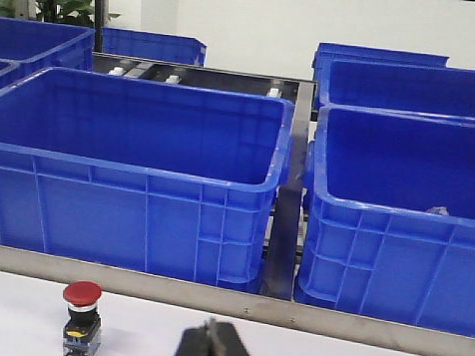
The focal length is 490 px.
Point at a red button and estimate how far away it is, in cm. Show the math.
Location: (82, 293)
Opposite edges: (63, 294), (101, 294)
Span in pixels = 101 - 63 = 38 px
Real span ≈ 3.7 cm
Depth = focal length × real span / span in pixels = 490 × 3.7 / 38 = 47.7 cm
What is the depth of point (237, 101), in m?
0.790
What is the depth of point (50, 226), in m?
0.627
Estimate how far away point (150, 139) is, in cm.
85.4
